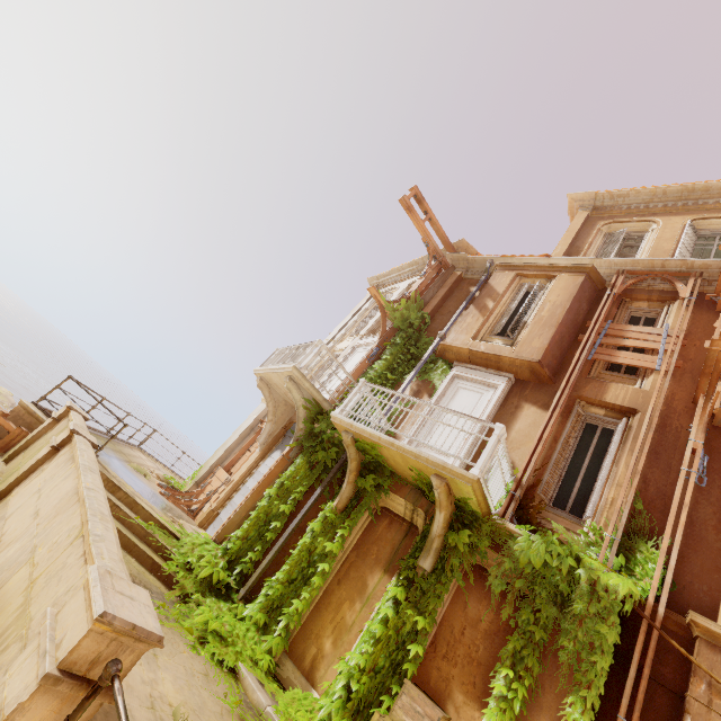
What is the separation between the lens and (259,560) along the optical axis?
336 inches

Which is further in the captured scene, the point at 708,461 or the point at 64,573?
the point at 708,461

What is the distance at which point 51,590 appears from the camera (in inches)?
119

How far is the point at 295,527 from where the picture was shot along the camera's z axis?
8.34 metres

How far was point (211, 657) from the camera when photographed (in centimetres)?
582

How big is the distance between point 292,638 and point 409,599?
260 centimetres

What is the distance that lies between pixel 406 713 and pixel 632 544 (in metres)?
4.45

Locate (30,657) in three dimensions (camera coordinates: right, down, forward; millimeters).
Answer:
(-2167, 1952, 2371)

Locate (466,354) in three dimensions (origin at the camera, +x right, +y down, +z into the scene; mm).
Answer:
(2967, -173, 10047)

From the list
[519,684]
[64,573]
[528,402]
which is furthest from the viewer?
[528,402]

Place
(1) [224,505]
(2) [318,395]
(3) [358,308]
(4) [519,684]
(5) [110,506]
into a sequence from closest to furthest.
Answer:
(4) [519,684] < (5) [110,506] < (2) [318,395] < (1) [224,505] < (3) [358,308]

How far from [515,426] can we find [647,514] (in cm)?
280

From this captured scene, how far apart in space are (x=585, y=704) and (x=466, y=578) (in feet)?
7.43

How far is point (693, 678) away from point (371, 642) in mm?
4430

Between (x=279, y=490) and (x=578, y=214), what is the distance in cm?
1362

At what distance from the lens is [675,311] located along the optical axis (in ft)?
29.6

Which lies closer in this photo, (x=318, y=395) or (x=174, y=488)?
(x=318, y=395)

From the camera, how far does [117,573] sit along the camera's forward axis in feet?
9.57

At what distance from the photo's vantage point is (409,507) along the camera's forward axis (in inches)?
307

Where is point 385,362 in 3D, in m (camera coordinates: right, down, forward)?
(0.79, 0.05, 11.24)

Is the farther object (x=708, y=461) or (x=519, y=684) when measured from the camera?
(x=708, y=461)

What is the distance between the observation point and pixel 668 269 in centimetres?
959

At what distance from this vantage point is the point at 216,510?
11031 mm
